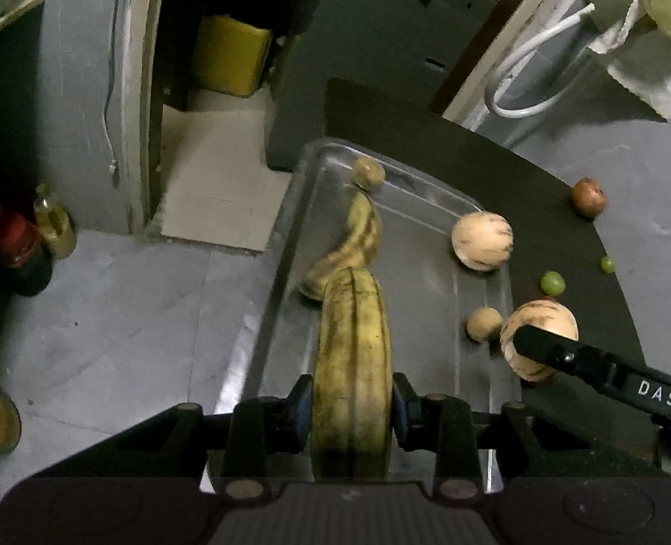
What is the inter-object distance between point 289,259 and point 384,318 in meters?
0.11

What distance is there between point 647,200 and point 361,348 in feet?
1.85

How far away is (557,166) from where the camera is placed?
606mm

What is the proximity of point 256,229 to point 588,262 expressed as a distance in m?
0.98

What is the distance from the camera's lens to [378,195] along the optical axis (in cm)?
31.9

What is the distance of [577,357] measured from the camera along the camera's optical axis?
0.447 ft

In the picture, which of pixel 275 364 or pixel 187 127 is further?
pixel 187 127

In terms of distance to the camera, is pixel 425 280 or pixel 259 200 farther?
pixel 259 200

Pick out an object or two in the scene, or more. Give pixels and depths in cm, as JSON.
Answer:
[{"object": "metal tray", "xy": [279, 268], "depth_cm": 22.9}, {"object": "yellow banana", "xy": [352, 347], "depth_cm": 13.4}, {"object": "held melon", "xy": [551, 316], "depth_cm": 18.9}]

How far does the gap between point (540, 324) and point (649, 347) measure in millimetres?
386

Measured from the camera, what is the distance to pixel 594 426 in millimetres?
271

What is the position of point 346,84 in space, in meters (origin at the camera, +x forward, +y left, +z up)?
(0.420, -0.011, 0.239)

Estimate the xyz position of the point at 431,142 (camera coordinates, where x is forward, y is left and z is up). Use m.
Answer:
(0.413, -0.114, 0.158)

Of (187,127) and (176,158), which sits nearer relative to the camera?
(176,158)

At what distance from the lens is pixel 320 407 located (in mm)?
126

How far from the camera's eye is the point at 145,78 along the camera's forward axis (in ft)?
2.12

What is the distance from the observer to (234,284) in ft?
3.49

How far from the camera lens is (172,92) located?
1.30m
